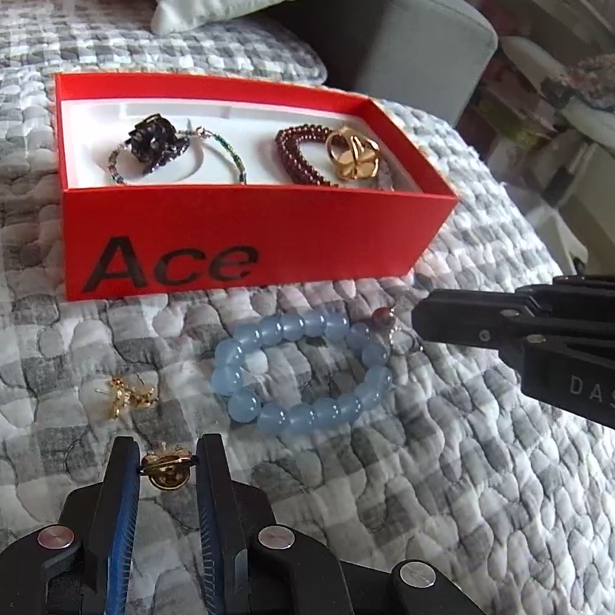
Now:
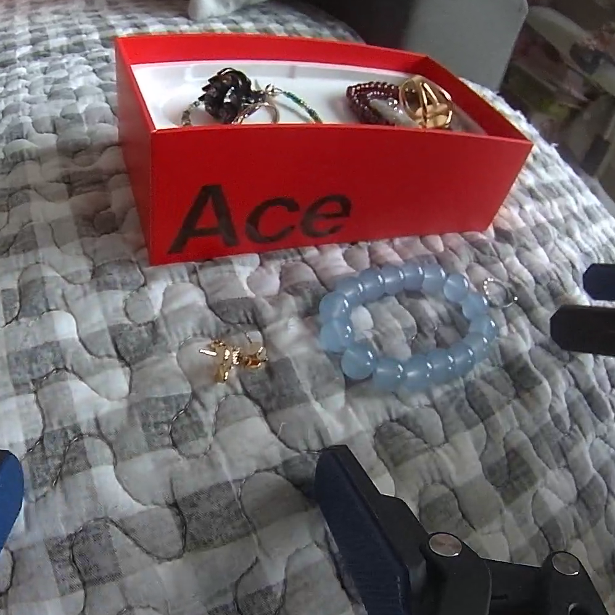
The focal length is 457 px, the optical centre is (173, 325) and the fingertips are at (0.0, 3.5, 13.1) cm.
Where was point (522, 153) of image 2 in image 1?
[444, 207]
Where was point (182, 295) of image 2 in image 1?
[90, 333]
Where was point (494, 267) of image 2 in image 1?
[405, 315]
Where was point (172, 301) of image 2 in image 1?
[80, 338]
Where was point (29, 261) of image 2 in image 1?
out of view
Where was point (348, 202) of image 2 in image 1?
[255, 252]
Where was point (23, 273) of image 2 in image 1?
out of view
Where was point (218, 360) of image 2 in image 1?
[112, 398]
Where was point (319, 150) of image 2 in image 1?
[226, 208]
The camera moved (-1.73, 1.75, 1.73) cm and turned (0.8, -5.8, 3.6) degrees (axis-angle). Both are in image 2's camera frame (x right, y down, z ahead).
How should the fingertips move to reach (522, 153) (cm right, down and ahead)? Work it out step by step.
Match in image 1: (444, 207)
Lens distortion: too large to triangulate
Depth by eye ≈ 15.3 cm
Right of the camera ≈ 16.0 cm
Down from the camera ≈ -7.9 cm
Offset = (right, down, depth) − fingertips = (16.0, -7.9, 15.3) − (0.0, 3.5, 13.1) = (16.0, -11.4, 2.2) cm
Between the fingers? no
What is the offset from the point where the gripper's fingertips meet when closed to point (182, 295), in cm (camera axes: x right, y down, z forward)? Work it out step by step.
Match in image 1: (90, 333)
Lens distortion: small
Without the rotation = (90, 333) rotated by (-0.8, 5.8, -3.6) degrees = (138, 343)
Shift in y = 343 − 295 = 48 px
Pixels from centre = 343 − 325 = 18 px
Depth = (focal length × move down − pixels from centre × move ahead) / shift = (457 × 1.75 − 18 × 1.73) / 48 = (799.75 − 31.14) / 48 = 768.61 / 48 = 16.0 cm
Right of the camera = (x − centre x) × depth / focal length = (182 − 173) × 16.0 / 457 = 0.3 cm
Down from the camera = (y − centre y) × depth / focal length = (295 − 325) × 16.0 / 457 = -1.1 cm
Offset = (right, down, depth) − fingertips = (0.3, -1.1, 16.0) − (0.0, 3.5, 13.1) = (0.3, -4.6, 2.9) cm
Between the fingers? no
